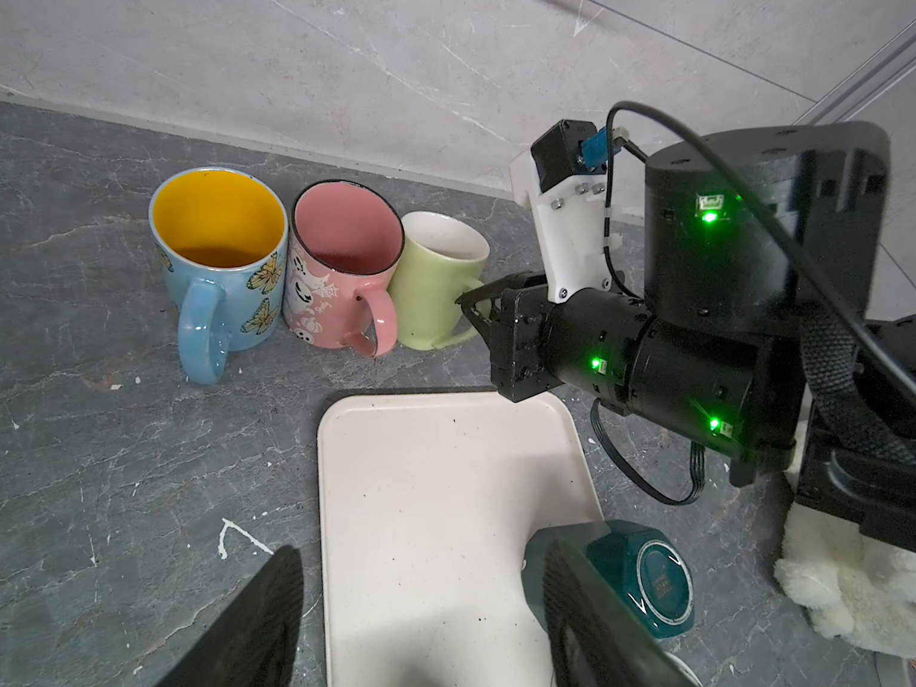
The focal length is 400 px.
Operator: Which direction in the camera image, right or left, would you advise sending the gripper so it ends up nearer the handle at <200, 342>?
Robot: Left
Operator: If a push sent the handle at <200, 342> sliding toward the pink mug at <348, 226>, which direction would it head from the camera's viewpoint, right or left?
Robot: Right
